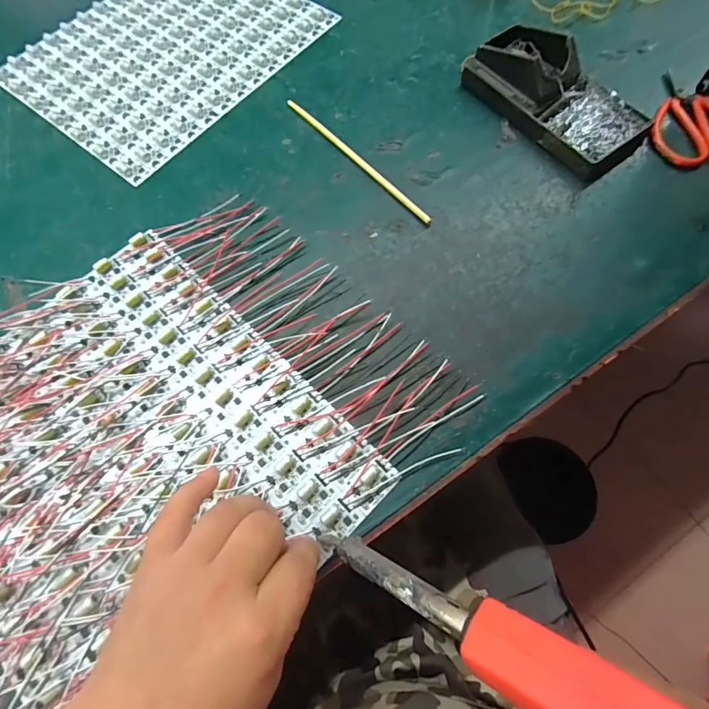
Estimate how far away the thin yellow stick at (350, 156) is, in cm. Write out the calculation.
Opposite edges: (288, 100), (430, 224)
Physical size ≈ 16.9 cm
Size in pixels = √((430 - 288)² + (224 - 100)²) = 189 px
Focal length ≈ 420 px
Distance = focal length × physical size / size in pixels = 420 × 16.9 / 189 = 37.6 cm
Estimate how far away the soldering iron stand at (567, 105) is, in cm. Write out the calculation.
Opposite edges: (489, 40), (632, 153)
Physical size ≈ 16.2 cm
Size in pixels = √((632 - 489)² + (153 - 40)²) = 182 px
Distance = focal length × physical size / size in pixels = 420 × 16.2 / 182 = 37.4 cm
